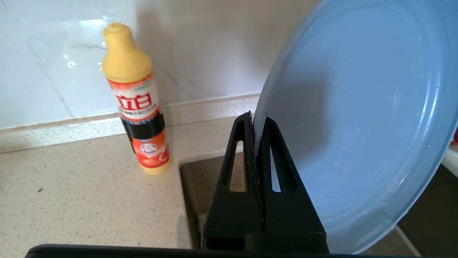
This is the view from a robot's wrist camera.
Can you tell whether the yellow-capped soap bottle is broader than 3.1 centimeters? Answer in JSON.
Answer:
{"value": true}
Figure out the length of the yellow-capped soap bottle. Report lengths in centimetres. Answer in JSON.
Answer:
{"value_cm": 23.8}
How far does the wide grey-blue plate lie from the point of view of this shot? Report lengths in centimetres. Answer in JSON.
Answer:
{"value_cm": 18.4}
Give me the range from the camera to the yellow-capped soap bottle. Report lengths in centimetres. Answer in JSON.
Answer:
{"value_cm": 31.7}
